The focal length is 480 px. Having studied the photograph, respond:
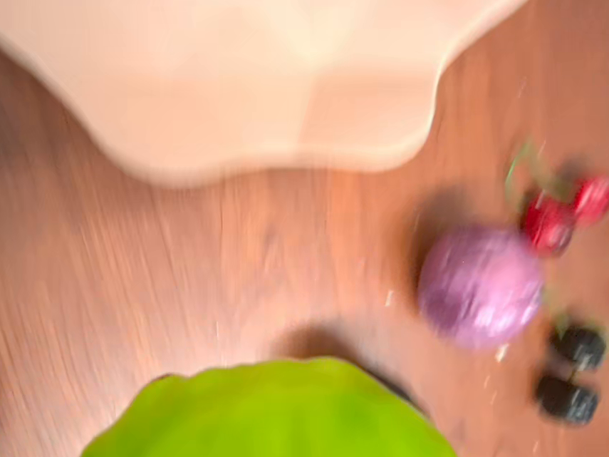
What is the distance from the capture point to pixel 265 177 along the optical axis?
0.829 ft

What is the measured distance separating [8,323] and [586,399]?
33.3 cm

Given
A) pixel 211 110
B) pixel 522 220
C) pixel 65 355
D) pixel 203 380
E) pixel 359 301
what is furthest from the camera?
pixel 522 220

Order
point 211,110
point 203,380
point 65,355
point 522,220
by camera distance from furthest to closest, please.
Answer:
point 522,220 → point 65,355 → point 211,110 → point 203,380

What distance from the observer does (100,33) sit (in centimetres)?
19.2

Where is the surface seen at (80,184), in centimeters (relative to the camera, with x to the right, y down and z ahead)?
(-10.5, -1.9, 22.0)

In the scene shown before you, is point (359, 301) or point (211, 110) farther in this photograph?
point (359, 301)

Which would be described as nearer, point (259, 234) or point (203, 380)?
point (203, 380)

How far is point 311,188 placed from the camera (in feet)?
0.859

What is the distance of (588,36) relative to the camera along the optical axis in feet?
1.060

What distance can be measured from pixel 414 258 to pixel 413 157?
2.14 inches

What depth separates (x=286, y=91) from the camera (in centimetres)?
21.2

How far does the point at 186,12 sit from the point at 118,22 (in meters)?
0.029

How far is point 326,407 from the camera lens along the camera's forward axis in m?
0.070

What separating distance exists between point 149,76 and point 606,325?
0.336 metres

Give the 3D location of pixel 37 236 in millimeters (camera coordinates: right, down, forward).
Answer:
(-124, 4, 215)

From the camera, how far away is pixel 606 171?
337mm

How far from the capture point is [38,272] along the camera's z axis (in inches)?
8.50

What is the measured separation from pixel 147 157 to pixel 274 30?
8.8 cm

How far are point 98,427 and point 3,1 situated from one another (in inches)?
6.99

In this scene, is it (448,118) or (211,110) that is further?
(448,118)

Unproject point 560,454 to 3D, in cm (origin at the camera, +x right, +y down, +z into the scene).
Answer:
(17.9, 15.0, 34.0)

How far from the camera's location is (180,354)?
241 millimetres
